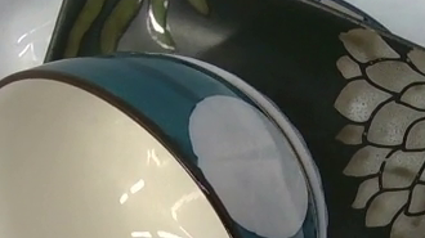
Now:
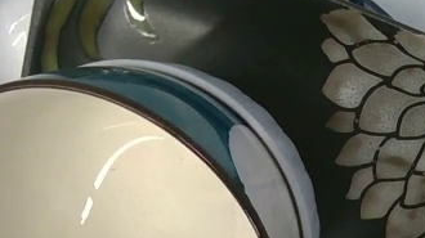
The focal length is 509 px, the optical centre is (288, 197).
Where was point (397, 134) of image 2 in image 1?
[403, 146]
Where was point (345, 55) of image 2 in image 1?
[358, 72]
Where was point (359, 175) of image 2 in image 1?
[366, 185]
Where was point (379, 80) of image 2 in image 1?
[388, 96]
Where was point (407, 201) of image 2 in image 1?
[411, 209]
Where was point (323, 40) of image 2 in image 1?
[339, 58]
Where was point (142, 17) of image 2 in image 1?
[163, 29]
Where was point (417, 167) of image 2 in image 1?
[422, 177]
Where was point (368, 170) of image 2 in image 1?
[375, 180]
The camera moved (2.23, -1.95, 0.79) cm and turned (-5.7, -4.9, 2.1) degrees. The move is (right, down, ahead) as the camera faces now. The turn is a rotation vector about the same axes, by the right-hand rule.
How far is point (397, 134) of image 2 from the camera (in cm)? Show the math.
In image 1: (403, 146)
Lens distortion: small
Corrected for the turn = (403, 146) rotated by (5.7, 4.9, -2.1) degrees = (449, 87)
Disparity in x = 449 - 397 = 52 px
Pixels from centre = 449 - 288 = 161 px
Depth = (focal length · move right - pixels from centre · move ahead) / disparity = (509 · 2.23 - 161 · 0.79) / 52 = (1135.07 - 127.19) / 52 = 1007.88 / 52 = 19.4 cm
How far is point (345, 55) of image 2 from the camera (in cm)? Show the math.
In image 1: (358, 72)
Lens distortion: small
Corrected for the turn = (358, 72) rotated by (5.7, 4.9, -2.1) degrees = (400, 11)
Disparity in x = 400 - 345 = 55 px
Pixels from centre = 400 - 288 = 112 px
Depth = (focal length · move right - pixels from centre · move ahead) / disparity = (509 · 2.23 - 112 · 0.79) / 55 = (1135.07 - 88.48) / 55 = 1046.59 / 55 = 19.0 cm
